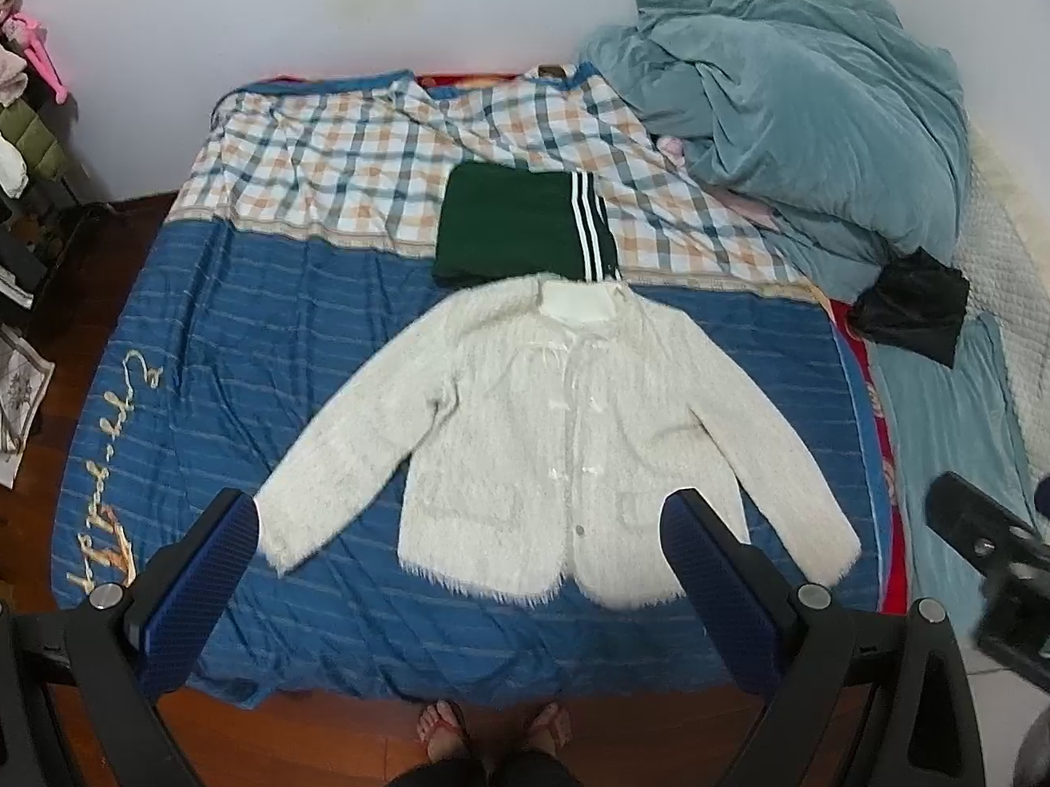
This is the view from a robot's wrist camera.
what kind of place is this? it looks like a bedroom, with things spread out on a bed.
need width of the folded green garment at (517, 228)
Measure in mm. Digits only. 330
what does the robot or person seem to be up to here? it looks like clothes are being laid out and folded.
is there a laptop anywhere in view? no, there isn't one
